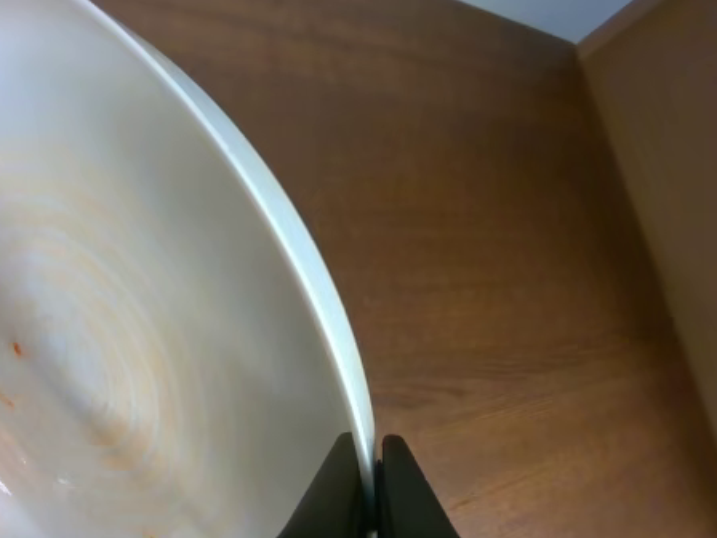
Which is nearest the camera out of point column 492, row 200 and point column 368, row 274?
point column 368, row 274
How far is point column 415, row 530 from me, looking through this camera?
2.4 inches
What's the distance from my viewpoint to point column 412, row 88?
19.6 inches
